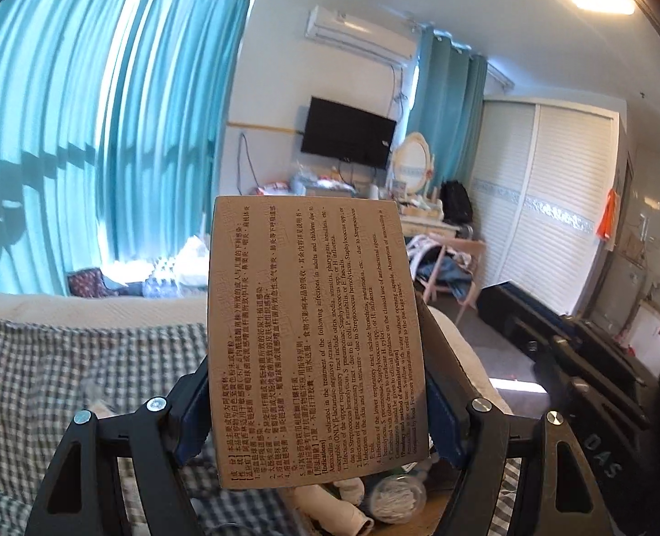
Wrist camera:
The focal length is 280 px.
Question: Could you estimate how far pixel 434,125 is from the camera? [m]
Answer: Approx. 2.169 m

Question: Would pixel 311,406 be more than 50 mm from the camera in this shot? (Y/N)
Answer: Y

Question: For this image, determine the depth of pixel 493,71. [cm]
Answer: Approx. 213.7 cm

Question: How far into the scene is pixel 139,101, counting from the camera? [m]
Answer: Approx. 1.421 m

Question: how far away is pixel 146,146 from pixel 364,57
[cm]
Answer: Approx. 181.8 cm

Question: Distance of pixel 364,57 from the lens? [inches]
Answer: Approx. 70.2 in

